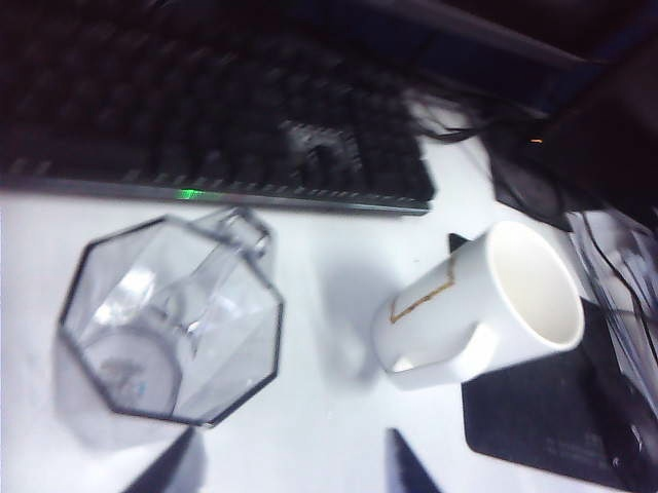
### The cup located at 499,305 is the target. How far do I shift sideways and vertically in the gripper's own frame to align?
Right 9.6 cm, down 7.3 cm.

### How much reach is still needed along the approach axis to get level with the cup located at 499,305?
~14.5 cm.

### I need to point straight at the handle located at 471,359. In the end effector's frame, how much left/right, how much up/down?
Right 8.0 cm, down 9.6 cm.

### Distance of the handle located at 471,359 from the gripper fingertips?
~17.8 cm.

